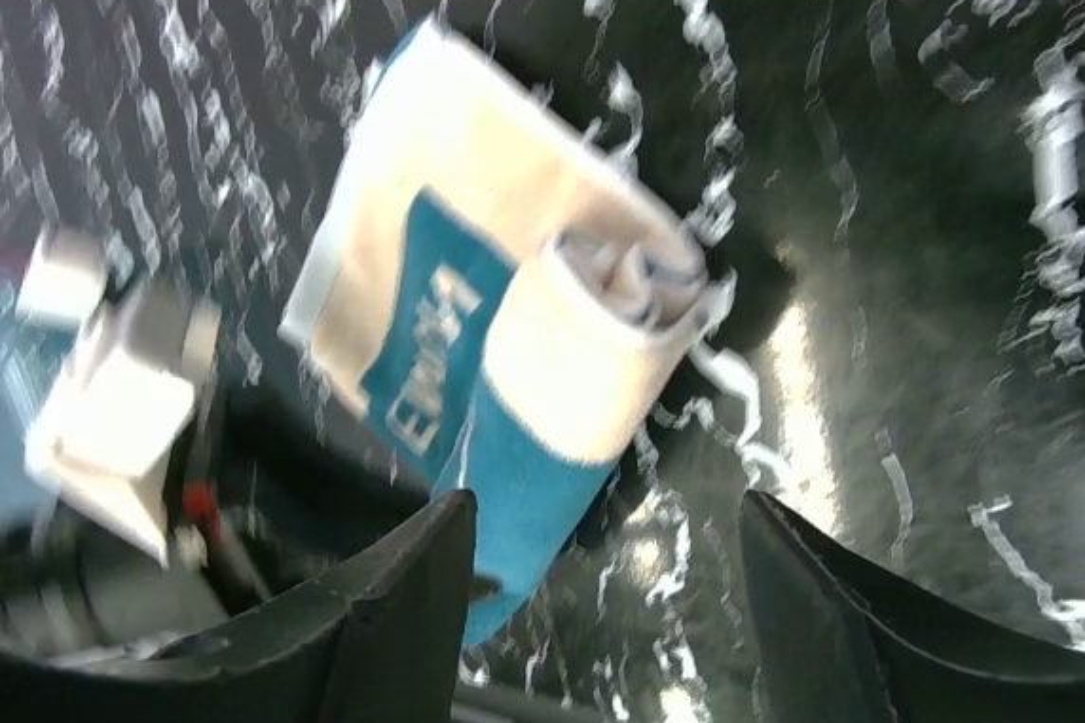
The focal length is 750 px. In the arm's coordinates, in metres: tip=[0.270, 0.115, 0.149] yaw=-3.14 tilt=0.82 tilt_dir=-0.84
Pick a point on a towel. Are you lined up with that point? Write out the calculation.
Towel: pixel (541, 325)
Where the gripper would land, going straight down: (841, 368)
Offset right in the image ≈ -0.076 m
Offset up in the image ≈ 0.018 m
Image right, in the arm's axes = (cos(yaw), sin(yaw)) = (cos(-3.14), sin(-3.14)) = (-1.000, -0.002)
Image up, in the arm's axes = (-sin(yaw), cos(yaw)) = (0.002, -1.000)
Move = offset right × image right + offset up × image up = -0.076 × (-1.000, -0.002) + 0.018 × (0.002, -1.000) = (0.076, -0.018) m
New position = tip + move = (0.270, 0.115) + (0.076, -0.018) = (0.346, 0.097) m
Distance to move = √(0.076² + (-0.018)²) = 0.078 m
Lined up (within 0.02 m)? 0.078 ≥ 0.02, so no
